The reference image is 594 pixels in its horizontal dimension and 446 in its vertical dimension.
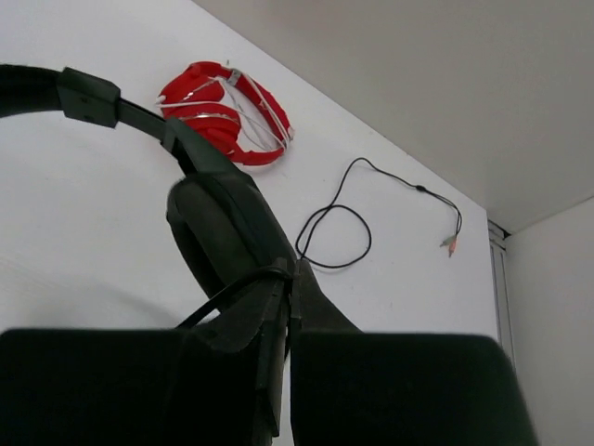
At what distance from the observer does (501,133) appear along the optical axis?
2.179 feet

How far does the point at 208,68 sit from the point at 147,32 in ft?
0.373

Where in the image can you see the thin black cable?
[232,293]

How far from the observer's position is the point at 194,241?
16.7 cm

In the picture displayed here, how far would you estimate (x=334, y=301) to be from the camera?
1.595 ft

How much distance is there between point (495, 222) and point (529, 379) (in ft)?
1.121

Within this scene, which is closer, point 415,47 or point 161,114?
point 161,114

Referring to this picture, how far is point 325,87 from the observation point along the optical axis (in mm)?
690

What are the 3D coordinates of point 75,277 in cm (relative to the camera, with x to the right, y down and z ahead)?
(-21.9, 5.4, 34.4)

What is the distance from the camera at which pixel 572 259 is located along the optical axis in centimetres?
68.3

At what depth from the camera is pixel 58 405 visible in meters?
0.029

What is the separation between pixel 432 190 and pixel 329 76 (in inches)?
11.91

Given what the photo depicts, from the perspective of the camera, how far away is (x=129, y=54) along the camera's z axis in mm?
505

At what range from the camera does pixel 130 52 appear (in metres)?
0.507

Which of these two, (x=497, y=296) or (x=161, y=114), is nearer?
(x=161, y=114)

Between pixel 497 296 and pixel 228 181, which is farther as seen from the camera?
pixel 497 296

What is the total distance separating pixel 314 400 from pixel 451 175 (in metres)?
0.804

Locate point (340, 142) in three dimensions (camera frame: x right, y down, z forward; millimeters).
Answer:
(63, -140, 656)
